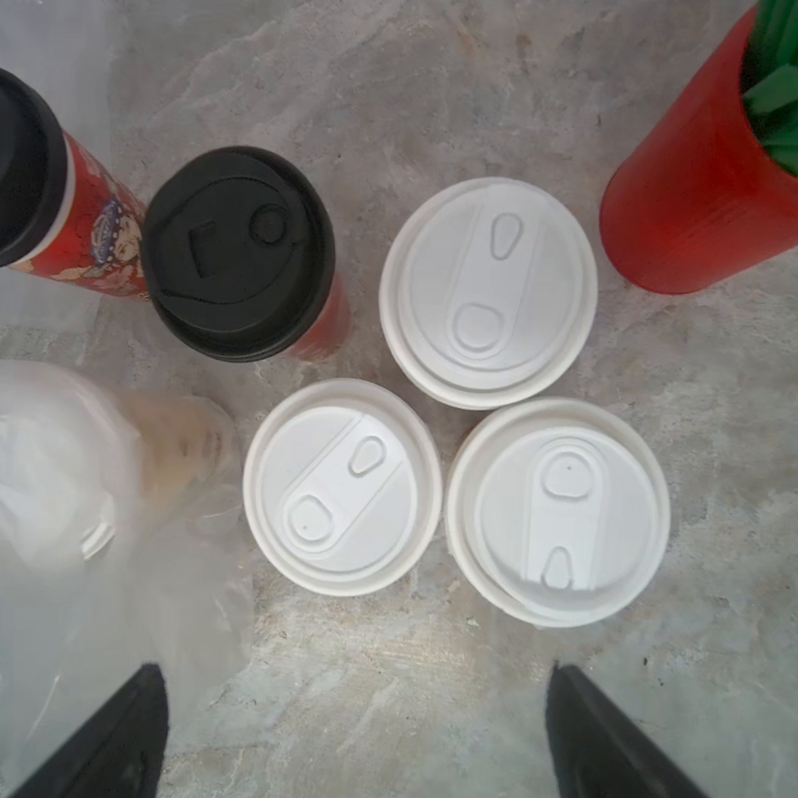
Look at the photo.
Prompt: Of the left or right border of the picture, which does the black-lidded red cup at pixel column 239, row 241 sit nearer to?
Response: left

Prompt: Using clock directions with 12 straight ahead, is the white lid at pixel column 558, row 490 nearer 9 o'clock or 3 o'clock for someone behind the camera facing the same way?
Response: 3 o'clock

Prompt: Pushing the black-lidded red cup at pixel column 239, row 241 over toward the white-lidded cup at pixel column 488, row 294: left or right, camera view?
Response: right

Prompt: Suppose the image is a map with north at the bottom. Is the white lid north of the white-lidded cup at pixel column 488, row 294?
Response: yes

